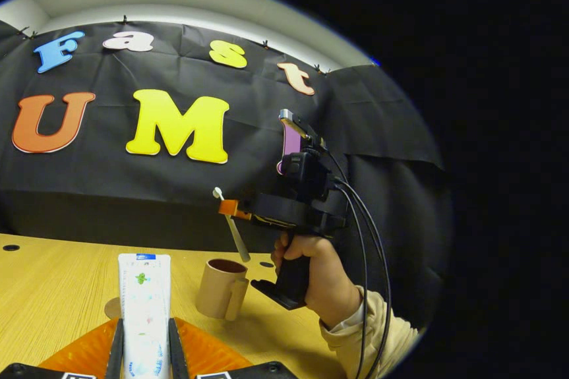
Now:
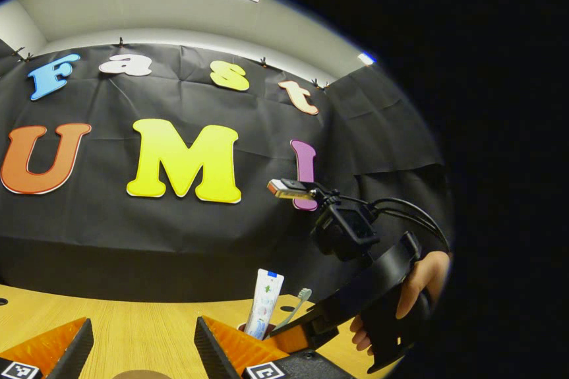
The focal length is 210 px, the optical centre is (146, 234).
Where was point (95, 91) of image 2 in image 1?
[99, 64]
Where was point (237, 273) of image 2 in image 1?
[222, 222]
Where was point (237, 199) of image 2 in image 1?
[224, 160]
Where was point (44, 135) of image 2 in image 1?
[52, 102]
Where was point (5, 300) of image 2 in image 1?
[17, 247]
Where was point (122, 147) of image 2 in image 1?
[123, 113]
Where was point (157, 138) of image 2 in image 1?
[155, 105]
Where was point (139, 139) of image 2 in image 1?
[138, 106]
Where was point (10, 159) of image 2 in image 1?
[21, 124]
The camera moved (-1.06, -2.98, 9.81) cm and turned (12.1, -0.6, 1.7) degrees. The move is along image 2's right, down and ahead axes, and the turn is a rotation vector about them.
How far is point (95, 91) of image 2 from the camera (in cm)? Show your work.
In image 1: (99, 64)
Lens distortion: too large to triangulate
Depth by eye ≈ 57.0 cm
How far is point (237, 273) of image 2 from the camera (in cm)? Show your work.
In image 1: (222, 222)
Lens distortion: too large to triangulate
Depth by eye ≈ 60.9 cm
